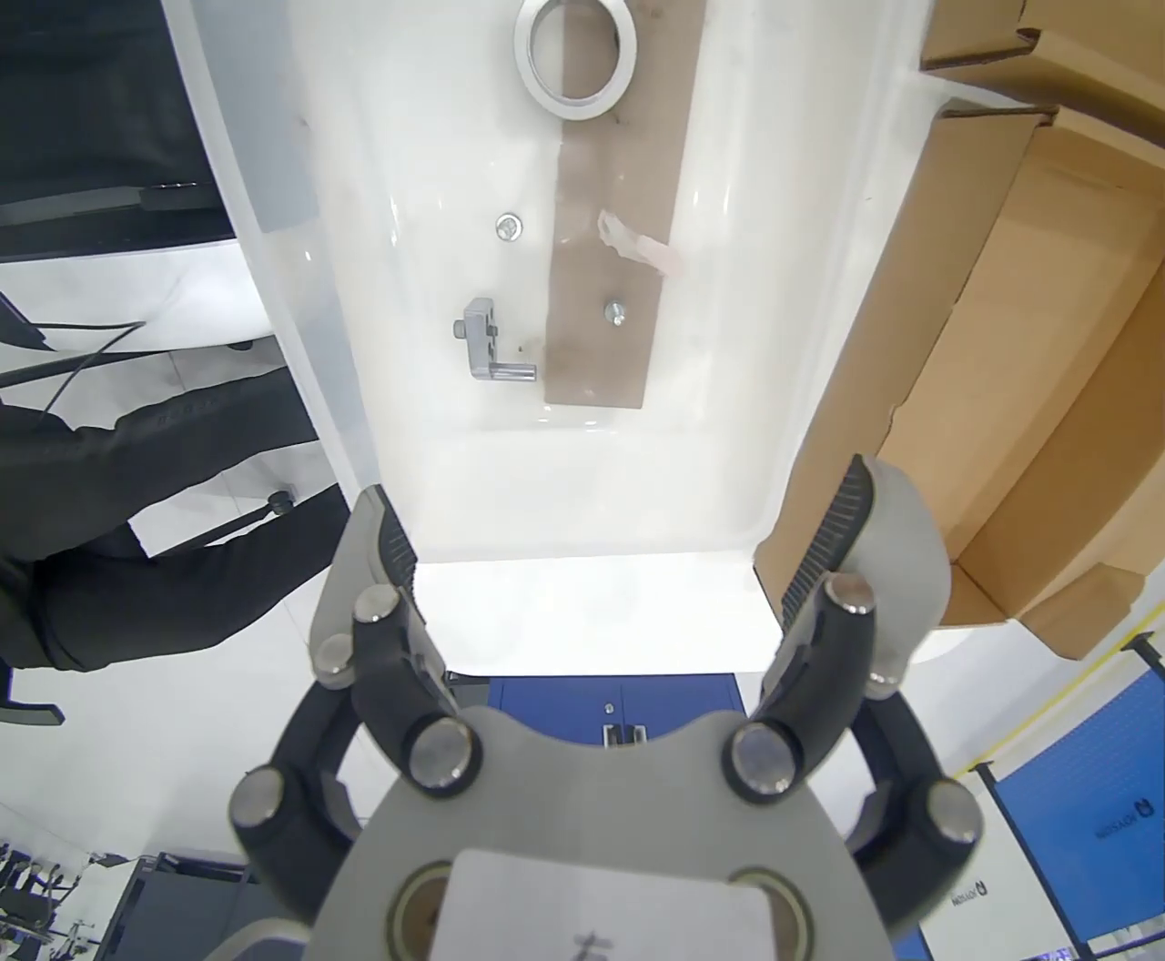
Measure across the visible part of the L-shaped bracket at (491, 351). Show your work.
Physical size ≈ 4.5 cm
Opposite edges: (464, 312), (511, 381)
Size in pixels = √((511 - 464)² + (381 - 312)²) = 83 px
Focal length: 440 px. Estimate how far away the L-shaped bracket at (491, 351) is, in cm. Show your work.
Depth = focal length × physical size / size in pixels = 440 × 4.5 / 83 = 23.9 cm
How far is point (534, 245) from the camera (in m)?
0.221
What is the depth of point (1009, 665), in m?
2.092
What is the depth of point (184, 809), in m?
2.358
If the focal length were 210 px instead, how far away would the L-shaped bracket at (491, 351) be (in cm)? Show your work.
Depth = focal length × physical size / size in pixels = 210 × 4.5 / 83 = 11.4 cm
